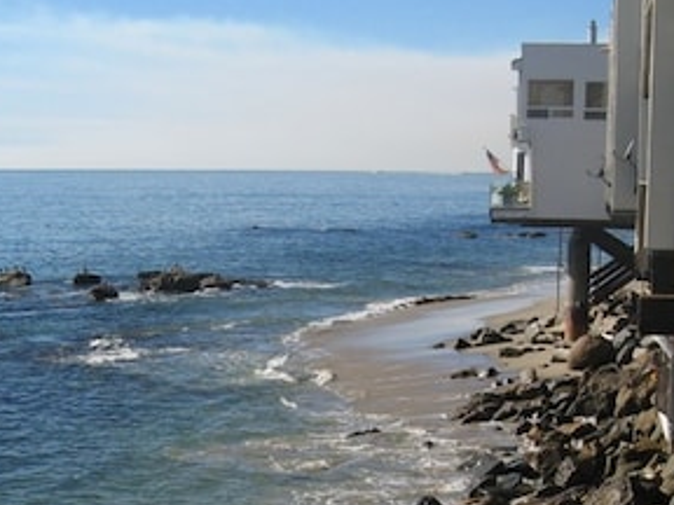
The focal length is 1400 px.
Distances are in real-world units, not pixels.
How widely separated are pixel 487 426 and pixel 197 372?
1275cm

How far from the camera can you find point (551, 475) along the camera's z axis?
23.7 meters

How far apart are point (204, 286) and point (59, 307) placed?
9.31 metres

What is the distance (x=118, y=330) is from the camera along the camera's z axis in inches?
2016

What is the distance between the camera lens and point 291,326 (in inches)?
2052

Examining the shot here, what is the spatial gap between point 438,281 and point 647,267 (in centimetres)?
5102

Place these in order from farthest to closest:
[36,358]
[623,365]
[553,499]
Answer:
[36,358], [623,365], [553,499]

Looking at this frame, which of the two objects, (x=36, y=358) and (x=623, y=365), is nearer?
(x=623, y=365)

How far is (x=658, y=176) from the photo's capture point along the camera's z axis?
21549 mm

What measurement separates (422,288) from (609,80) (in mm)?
37855

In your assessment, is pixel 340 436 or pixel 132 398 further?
pixel 132 398

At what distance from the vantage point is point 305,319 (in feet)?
179

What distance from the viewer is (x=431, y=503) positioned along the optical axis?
22.9m

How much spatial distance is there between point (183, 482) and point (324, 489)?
285 cm

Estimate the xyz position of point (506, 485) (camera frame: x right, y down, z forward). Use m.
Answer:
(2.89, 3.97, 23.82)

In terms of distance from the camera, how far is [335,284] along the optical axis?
71221 millimetres

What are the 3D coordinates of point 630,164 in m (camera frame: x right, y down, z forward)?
(6.24, -1.84, 30.49)

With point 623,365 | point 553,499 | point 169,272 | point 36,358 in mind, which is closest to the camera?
point 553,499

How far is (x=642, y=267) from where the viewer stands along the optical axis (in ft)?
75.1

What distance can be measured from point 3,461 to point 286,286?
41144 millimetres

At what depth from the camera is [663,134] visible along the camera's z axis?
21.6m

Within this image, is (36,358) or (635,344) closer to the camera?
(635,344)

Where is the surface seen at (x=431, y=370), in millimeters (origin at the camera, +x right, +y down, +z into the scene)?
(2578, 3231, 38241)
